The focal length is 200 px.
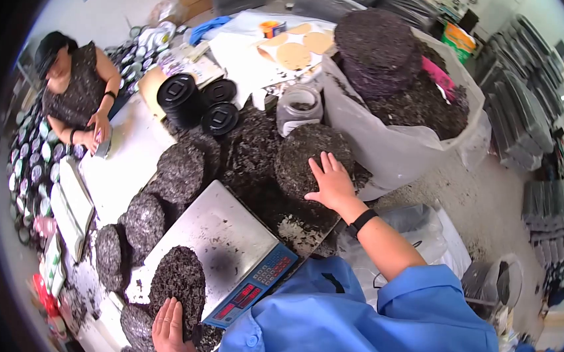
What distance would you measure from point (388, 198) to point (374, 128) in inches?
41.47

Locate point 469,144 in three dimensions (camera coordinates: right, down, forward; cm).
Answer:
(170.8, -29.8, 126.1)

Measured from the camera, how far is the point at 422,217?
1.054 metres

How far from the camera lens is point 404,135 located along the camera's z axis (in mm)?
440

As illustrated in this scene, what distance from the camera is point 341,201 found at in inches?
17.16

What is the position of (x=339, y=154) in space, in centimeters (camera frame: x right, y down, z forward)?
(15.8, -6.1, 54.3)

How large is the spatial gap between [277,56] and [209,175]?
1.637ft

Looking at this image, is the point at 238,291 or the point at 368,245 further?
the point at 238,291

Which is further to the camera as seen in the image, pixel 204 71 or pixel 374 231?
pixel 204 71

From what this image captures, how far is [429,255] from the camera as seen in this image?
86.4 centimetres

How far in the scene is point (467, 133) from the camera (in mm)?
421

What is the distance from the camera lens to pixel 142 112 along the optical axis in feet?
2.547

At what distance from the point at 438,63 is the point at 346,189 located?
700mm

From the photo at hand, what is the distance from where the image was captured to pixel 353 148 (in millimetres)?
663

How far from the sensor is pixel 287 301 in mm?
279

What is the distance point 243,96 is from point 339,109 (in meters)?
0.389

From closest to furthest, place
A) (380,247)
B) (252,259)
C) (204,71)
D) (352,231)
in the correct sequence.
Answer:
(380,247), (352,231), (252,259), (204,71)

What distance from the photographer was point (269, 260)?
0.485m

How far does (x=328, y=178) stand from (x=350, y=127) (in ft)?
0.701

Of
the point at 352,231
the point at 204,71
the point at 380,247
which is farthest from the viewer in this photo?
the point at 204,71

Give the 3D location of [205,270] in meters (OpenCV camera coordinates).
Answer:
(-0.196, 0.234, 0.446)

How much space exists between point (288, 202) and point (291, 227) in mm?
86

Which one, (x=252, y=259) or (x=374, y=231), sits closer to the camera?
(x=374, y=231)
